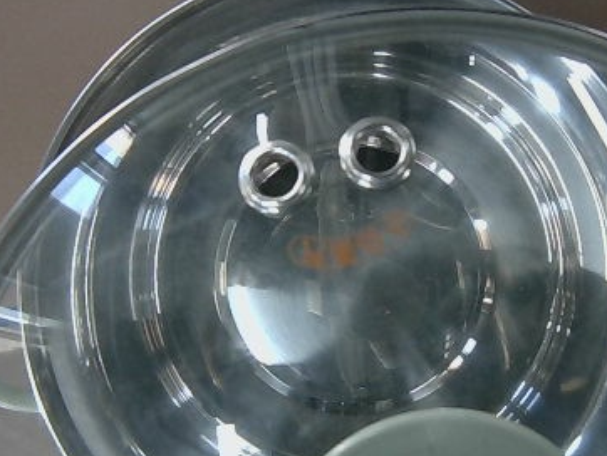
> Let me check the distance from point column 197, row 101 to point column 336, row 151. Give it in centimetres.
6.1 centimeters
> Given 10 centimeters, is point column 197, row 101 nearer the camera than that? Return a boolean.
false
> please estimate depth for point column 66, row 81
Give it in centimetres.
42.5 centimeters
